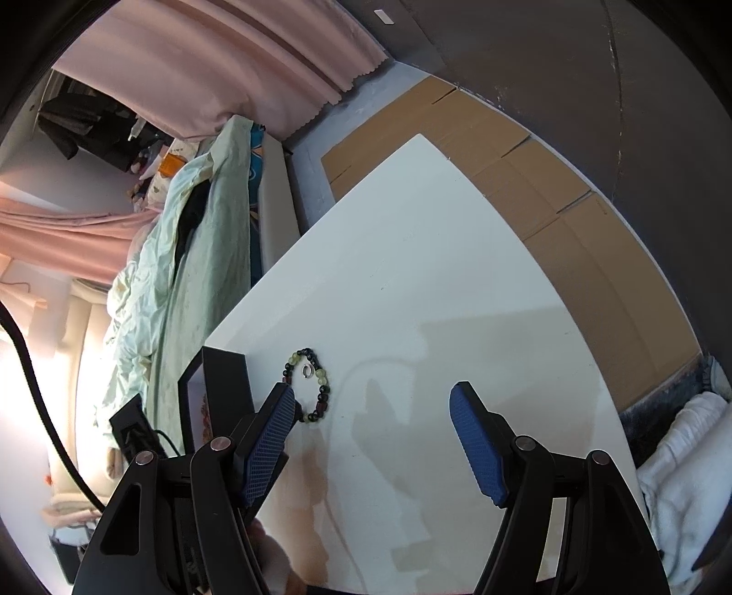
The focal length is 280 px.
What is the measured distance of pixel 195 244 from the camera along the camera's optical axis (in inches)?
25.19

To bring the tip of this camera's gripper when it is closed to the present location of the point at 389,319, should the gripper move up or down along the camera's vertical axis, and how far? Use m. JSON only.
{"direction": "up", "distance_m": 0.033}

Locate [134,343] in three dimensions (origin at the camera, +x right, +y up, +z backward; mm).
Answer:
(-776, -92, -687)

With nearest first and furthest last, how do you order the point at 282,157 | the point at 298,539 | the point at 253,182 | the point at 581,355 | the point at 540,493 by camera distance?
the point at 540,493, the point at 581,355, the point at 298,539, the point at 253,182, the point at 282,157

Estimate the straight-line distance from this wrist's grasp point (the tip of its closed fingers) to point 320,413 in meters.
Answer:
0.113

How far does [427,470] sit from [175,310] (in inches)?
27.83

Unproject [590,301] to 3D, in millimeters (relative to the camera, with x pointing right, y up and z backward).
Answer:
(452, 29, -447)

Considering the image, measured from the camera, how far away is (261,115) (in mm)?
1160

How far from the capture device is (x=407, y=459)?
0.558 ft

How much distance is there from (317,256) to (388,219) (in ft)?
0.282

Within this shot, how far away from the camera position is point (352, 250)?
0.248 meters

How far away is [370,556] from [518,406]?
162 millimetres

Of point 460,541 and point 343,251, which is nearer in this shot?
point 460,541

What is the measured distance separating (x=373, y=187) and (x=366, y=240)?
0.058 metres

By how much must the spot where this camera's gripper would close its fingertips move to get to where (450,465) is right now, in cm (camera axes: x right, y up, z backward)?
(4.8, -5.6, -2.2)

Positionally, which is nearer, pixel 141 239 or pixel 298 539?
pixel 298 539

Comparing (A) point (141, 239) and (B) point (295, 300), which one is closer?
(B) point (295, 300)

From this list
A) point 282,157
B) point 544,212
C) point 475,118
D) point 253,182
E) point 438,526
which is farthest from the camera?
point 282,157

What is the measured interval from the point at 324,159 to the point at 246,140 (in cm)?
38.0

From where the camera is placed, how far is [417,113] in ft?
2.881

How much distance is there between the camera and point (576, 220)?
48.9cm

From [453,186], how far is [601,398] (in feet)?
0.582

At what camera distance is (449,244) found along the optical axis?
0.187 metres

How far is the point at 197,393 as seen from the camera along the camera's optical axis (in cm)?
32.9

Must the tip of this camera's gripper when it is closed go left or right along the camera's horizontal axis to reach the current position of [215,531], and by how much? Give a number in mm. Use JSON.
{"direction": "left", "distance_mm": 36}

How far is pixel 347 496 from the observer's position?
19.0cm

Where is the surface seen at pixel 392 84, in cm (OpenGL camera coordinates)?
(11.1, 113.1, -103.6)
